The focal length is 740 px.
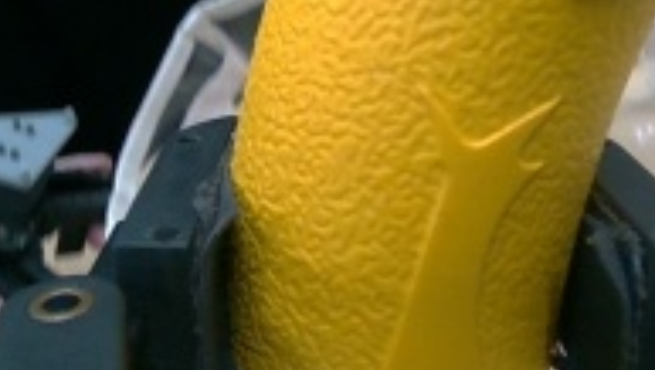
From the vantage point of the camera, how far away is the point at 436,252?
74 mm

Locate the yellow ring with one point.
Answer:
(422,151)

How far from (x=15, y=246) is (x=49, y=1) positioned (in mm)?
949

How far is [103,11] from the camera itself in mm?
1280

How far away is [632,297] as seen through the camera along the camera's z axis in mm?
76

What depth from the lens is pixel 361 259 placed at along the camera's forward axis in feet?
0.247

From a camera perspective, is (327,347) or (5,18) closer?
(327,347)

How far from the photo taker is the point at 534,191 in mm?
74

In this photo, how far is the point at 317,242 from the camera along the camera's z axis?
0.251 ft

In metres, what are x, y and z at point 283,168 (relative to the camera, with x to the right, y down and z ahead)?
(-0.005, -0.002, 0.077)

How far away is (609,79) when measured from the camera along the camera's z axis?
7.2 centimetres

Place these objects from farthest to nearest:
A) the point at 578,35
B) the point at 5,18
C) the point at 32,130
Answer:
the point at 5,18 > the point at 32,130 > the point at 578,35

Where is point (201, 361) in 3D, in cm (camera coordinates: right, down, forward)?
(-1.3, 1.8, 7.8)

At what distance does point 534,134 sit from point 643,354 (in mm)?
26

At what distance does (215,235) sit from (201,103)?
1.129 feet

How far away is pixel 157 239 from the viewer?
7.7 cm

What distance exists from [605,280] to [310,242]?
1.23 inches

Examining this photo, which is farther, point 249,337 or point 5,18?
point 5,18
